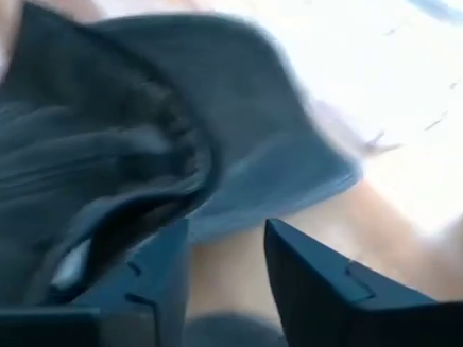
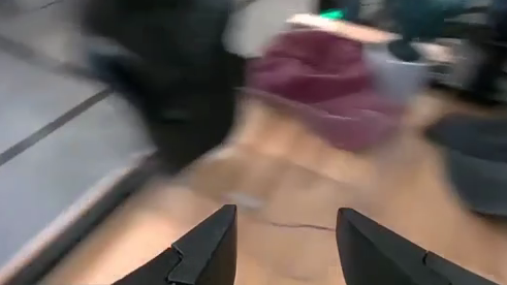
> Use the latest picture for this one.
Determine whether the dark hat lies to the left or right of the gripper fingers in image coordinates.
right
